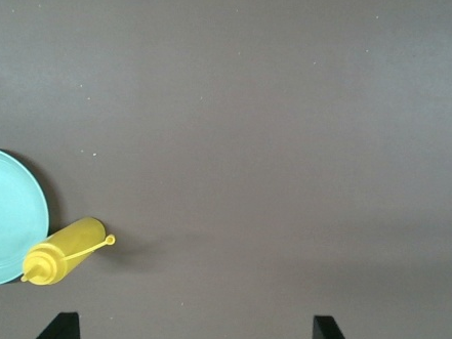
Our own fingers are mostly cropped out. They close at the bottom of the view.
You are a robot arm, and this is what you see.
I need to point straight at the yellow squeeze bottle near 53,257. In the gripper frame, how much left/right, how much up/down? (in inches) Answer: Left: 6.7 inches, down: 2.1 inches
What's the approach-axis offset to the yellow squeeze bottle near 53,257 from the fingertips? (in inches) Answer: Approximately 10.1 inches
